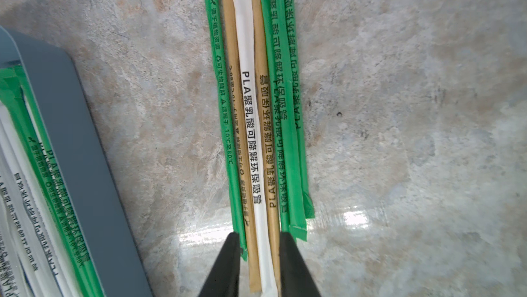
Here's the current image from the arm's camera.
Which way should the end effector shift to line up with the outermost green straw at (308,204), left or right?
Right
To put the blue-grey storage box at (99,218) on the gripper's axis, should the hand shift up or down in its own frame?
Down
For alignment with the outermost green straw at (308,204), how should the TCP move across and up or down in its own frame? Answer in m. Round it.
Right by 0.03 m / down by 0.03 m
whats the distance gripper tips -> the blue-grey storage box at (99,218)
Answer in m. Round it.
~0.14 m
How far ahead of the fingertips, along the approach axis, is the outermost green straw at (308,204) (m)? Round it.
~0.05 m
